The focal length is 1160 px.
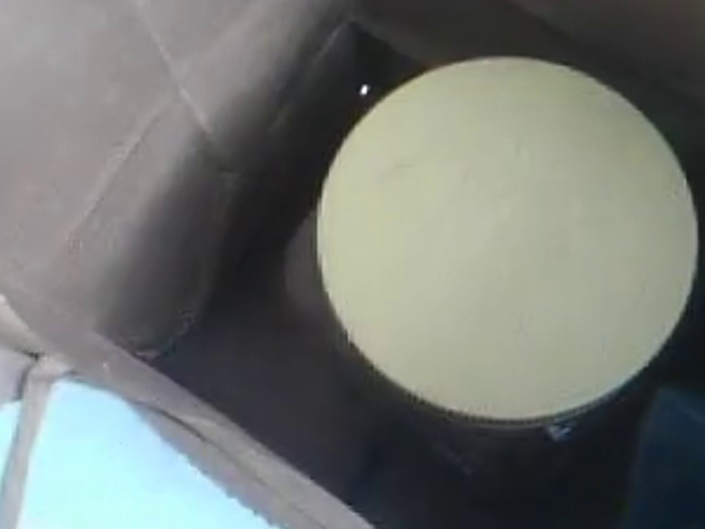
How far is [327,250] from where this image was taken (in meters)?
0.297

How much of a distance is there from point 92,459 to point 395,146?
0.690 ft

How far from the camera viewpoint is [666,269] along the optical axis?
0.959 feet

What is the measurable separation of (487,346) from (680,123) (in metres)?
0.092

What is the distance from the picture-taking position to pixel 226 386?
1.431 ft

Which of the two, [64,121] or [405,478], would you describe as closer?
[64,121]

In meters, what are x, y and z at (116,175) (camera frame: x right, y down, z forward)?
(-0.062, -0.023, 0.301)

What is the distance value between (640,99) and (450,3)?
0.203 ft

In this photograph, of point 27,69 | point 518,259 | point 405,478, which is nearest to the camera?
point 27,69

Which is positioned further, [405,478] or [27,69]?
[405,478]

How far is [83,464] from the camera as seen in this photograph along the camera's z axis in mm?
448

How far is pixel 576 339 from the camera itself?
288mm

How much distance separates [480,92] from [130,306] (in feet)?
0.417

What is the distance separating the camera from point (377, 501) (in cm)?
42.4

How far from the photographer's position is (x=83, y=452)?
1.472ft

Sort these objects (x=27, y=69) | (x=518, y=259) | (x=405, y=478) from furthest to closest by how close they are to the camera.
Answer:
(x=405, y=478), (x=518, y=259), (x=27, y=69)

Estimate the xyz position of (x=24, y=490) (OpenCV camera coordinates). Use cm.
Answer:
(-12.7, 8.7, 44.5)

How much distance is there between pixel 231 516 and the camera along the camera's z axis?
0.441 metres

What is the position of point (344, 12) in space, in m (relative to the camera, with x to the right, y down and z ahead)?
(-0.003, -0.082, 0.375)

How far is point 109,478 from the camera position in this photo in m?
0.446

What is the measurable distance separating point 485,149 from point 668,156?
46 mm

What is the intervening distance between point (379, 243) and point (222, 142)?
0.077 meters

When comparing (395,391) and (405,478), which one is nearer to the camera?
(395,391)
